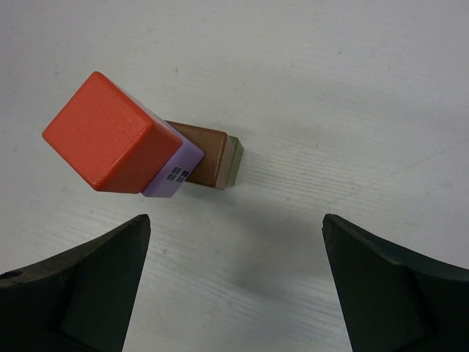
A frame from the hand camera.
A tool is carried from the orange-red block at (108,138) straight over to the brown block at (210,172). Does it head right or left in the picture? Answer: Right
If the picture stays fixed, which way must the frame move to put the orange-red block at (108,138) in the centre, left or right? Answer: Left
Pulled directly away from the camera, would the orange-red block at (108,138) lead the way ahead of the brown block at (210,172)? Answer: No
